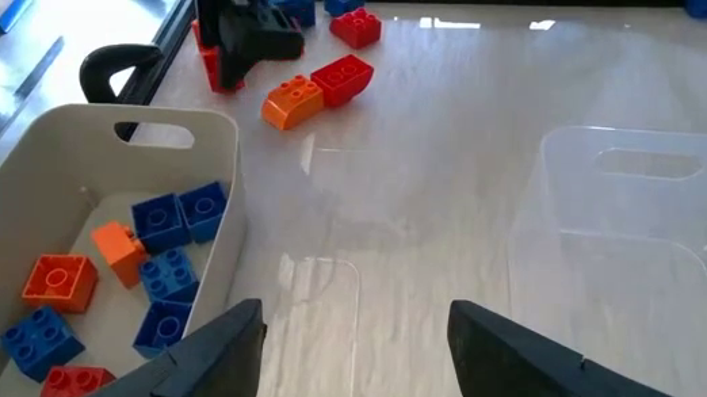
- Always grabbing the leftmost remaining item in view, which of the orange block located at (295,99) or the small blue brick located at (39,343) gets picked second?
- the orange block
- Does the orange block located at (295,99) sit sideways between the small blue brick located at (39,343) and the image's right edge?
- yes
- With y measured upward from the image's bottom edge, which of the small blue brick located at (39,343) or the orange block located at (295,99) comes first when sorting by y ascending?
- the small blue brick
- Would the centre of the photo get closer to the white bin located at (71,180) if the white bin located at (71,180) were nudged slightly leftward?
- no
